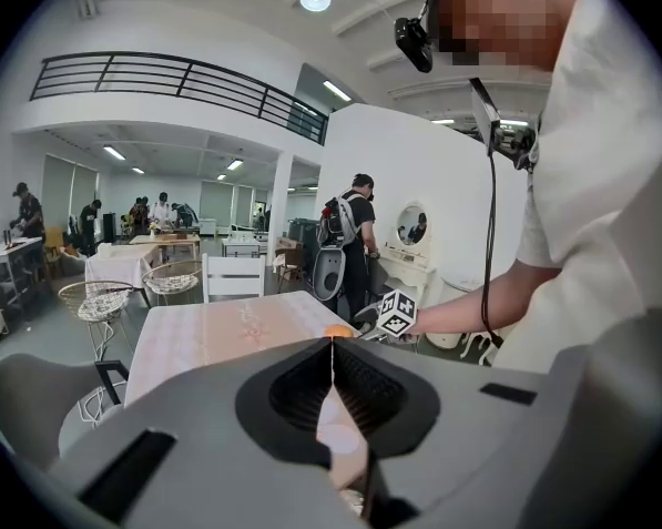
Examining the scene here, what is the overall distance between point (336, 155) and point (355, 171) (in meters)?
0.683

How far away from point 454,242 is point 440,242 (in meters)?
0.176

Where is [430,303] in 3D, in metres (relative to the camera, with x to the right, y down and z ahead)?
(1.353, 0.540, 2.058)

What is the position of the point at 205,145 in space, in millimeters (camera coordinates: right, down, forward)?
(-2620, -2433, 2527)

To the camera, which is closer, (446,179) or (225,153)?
(446,179)

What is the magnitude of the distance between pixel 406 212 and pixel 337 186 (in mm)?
1497

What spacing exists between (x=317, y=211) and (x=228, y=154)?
2486 millimetres

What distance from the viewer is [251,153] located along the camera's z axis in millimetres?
3272

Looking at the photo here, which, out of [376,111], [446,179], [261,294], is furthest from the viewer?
[376,111]

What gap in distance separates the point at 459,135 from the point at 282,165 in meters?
2.995

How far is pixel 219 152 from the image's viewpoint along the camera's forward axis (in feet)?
9.359

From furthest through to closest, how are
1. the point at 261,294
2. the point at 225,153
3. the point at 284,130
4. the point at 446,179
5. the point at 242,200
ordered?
the point at 242,200
the point at 225,153
the point at 284,130
the point at 446,179
the point at 261,294

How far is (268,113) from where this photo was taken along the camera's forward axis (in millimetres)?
2317

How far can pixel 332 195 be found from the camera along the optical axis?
323.3 cm

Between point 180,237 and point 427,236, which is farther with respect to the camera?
point 180,237

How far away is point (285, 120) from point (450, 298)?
394.8 centimetres

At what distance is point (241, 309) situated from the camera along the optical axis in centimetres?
60.8

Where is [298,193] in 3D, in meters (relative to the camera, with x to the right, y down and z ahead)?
(-1.179, -2.582, 5.735)

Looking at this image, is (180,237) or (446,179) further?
(180,237)

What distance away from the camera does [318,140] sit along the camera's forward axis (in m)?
3.317

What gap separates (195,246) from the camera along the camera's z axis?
9.498ft

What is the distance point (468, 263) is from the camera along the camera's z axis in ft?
5.779

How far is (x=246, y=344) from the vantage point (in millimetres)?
448
